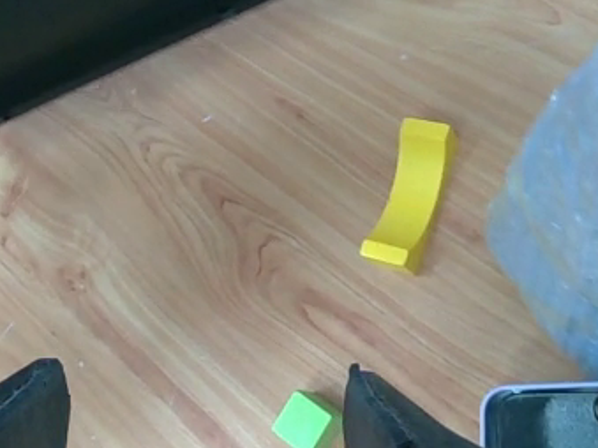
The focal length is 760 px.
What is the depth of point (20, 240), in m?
0.530
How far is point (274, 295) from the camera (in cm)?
43.2
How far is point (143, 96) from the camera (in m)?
0.503
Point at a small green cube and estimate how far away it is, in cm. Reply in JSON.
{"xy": [304, 425], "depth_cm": 38.4}
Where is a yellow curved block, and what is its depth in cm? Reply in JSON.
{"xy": [392, 247], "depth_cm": 38.0}
